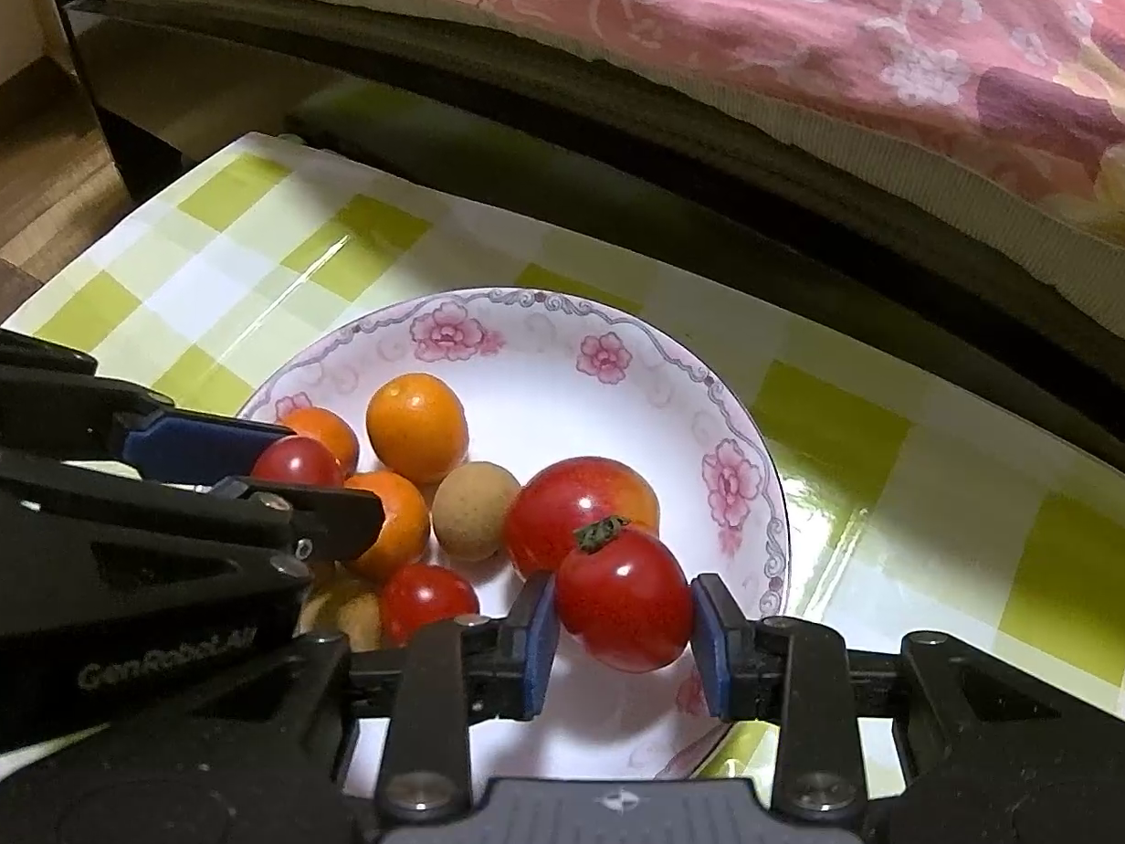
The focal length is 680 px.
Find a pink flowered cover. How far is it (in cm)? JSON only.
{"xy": [957, 26], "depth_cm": 14.2}
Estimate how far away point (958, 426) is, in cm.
21.6
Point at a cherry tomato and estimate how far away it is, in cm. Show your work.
Location: (622, 595)
Edges: (593, 656), (660, 541)
Size in pixels = √((660 - 593)² + (656 - 541)²) = 133 px
Physical size ≈ 2.7 cm
Depth = focal length · physical size / size in pixels = 680 · 2.7 / 133 = 13.8 cm
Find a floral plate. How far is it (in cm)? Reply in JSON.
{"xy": [556, 376], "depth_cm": 23.3}
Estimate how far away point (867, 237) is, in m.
0.215
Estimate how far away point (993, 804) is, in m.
0.050
